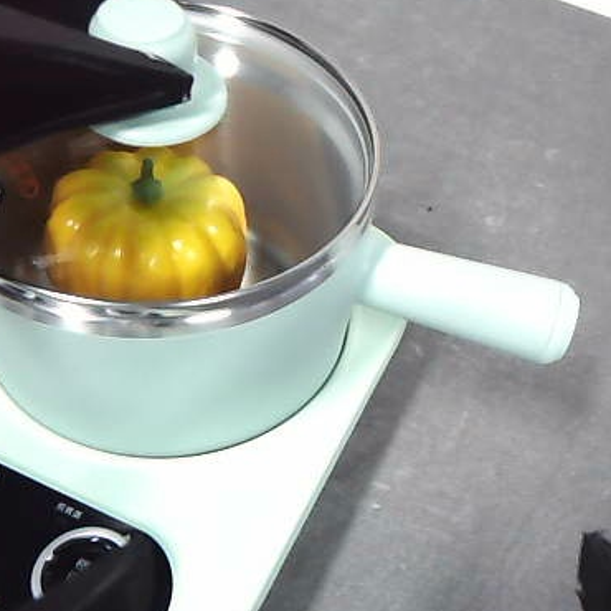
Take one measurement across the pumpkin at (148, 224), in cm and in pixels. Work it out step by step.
Actual size: about 7.7 cm
Edge pixels: (44, 233), (245, 216)
Size in pixels = sqrt((245 - 44)^2 + (233 - 216)^2) = 202 px
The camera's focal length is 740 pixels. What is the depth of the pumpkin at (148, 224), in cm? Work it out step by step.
Distance from the camera = focal length * actual size / size in pixels = 740 * 7.7 / 202 = 28.2 cm
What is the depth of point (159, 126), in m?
0.234
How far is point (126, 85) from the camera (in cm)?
21.2
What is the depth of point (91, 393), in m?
0.254
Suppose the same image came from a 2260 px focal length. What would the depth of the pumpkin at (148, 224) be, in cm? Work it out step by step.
Distance from the camera = focal length * actual size / size in pixels = 2260 * 7.7 / 202 = 86.1 cm
